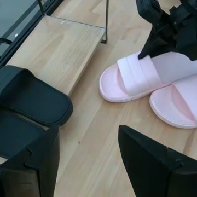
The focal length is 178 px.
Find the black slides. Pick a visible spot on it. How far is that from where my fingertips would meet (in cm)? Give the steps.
Where the fingertips would meet: pixel (89, 130), depth ≈ 11.0 cm
Black slides: pixel (8, 106), depth ≈ 35.8 cm
Forward = object depth - fingertip depth = 35.8 - 11.0 = 24.8 cm
Right of the fingertips ≈ -14.1 cm
Down from the fingertips ≈ -0.5 cm
Distance = sqrt(forward^2 + right^2 + down^2) = sqrt(24.8^2 + (-14.1)^2 + (-0.5)^2) = 28.5 cm
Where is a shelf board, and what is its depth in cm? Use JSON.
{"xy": [55, 49], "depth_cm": 45.7}
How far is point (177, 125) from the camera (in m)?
0.35
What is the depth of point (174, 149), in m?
0.35
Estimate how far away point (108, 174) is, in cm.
34.3
